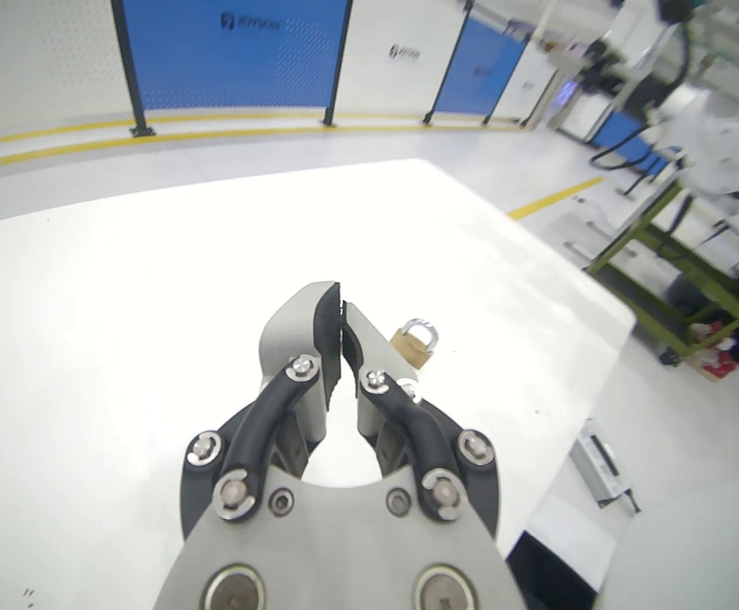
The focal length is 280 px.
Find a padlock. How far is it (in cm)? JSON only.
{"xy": [410, 346], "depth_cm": 29.4}
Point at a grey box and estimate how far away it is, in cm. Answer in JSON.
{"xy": [600, 469], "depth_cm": 87.3}
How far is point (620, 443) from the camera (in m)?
1.063
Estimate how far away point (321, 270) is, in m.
0.375
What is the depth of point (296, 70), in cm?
194.4
